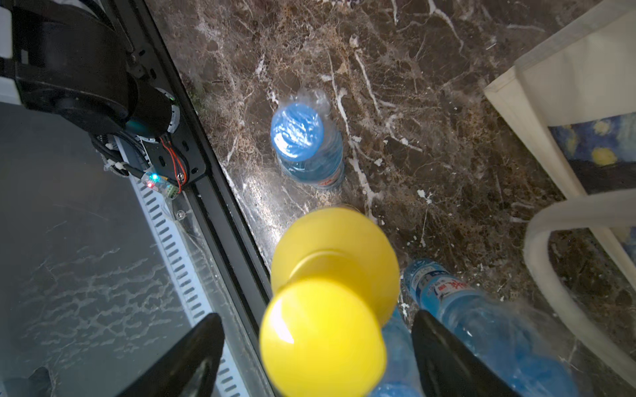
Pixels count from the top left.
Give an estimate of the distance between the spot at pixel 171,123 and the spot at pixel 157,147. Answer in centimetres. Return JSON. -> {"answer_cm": 3.9}
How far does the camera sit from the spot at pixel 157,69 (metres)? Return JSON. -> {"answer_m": 0.312}
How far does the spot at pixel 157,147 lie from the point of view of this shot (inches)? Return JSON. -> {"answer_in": 12.1}
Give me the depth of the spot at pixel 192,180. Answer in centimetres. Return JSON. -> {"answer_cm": 30.2}
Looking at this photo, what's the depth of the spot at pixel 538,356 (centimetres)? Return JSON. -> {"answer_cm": 11.0}
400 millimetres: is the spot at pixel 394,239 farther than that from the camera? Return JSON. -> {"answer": false}
